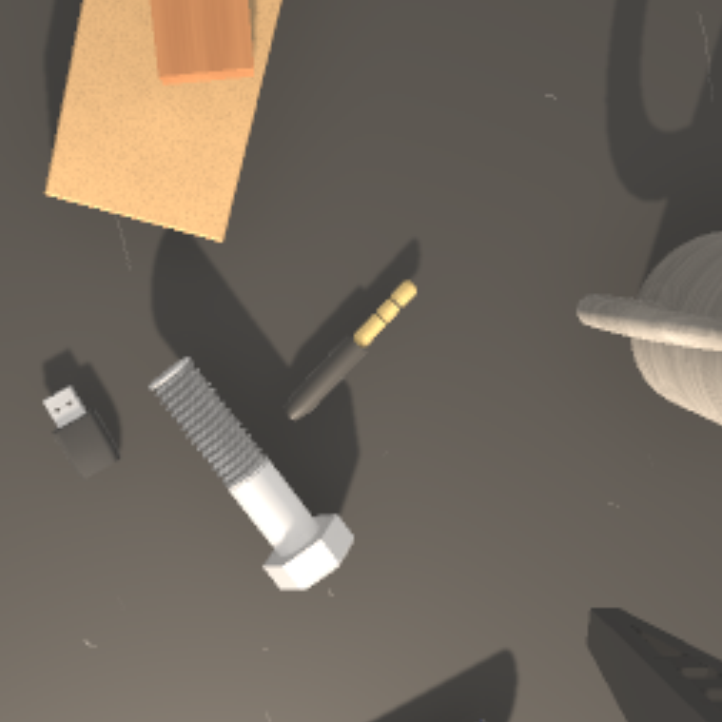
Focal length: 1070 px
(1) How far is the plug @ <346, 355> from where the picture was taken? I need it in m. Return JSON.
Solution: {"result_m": 0.410}
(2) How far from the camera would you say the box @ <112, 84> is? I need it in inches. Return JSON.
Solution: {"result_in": 14.8}
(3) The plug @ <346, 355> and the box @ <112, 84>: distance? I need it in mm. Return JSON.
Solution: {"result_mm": 126}
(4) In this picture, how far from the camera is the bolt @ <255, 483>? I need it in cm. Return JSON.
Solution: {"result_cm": 39.8}
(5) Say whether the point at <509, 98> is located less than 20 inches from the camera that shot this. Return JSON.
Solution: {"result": true}
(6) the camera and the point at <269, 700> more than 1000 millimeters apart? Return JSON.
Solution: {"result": false}
